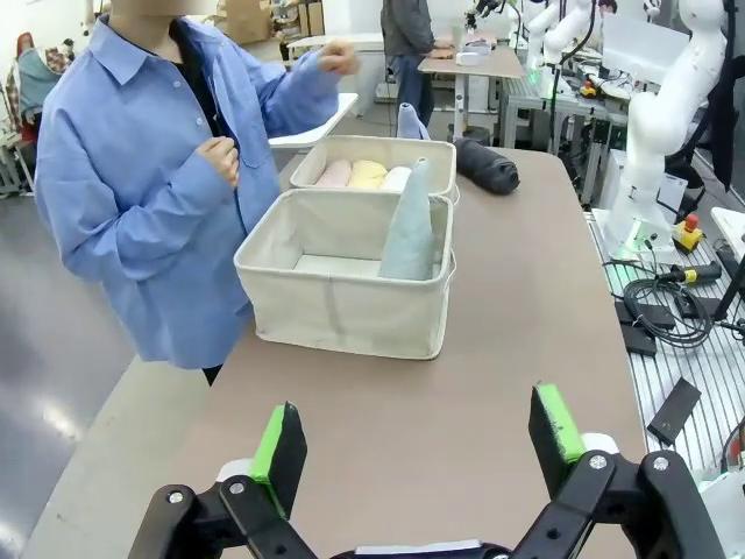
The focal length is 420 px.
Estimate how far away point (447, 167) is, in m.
0.836
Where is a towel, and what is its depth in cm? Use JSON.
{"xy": [368, 174], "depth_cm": 83.7}
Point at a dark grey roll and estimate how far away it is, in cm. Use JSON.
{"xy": [490, 169], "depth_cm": 89.0}
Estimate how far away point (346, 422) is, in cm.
51.2
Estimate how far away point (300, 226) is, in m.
0.735
